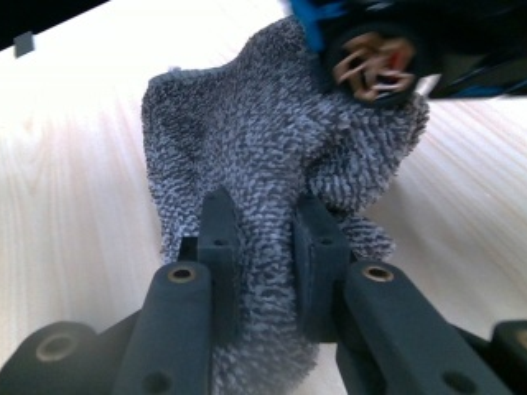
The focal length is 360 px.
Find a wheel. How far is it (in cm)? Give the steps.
Location: (379, 58)
Endpoints: (343, 34), (413, 88)
Span in pixels = √((413 - 343)² + (88 - 34)²) = 88 px
True span ≈ 2.0 cm
Depth = focal length · true span / span in pixels = 360 · 2.0 / 88 = 8.2 cm
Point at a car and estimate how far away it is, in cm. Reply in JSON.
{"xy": [498, 45], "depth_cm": 6.8}
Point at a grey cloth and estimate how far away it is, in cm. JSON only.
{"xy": [274, 140], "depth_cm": 8.8}
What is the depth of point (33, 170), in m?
0.257
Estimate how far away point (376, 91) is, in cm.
8.5
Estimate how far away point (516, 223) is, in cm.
15.3
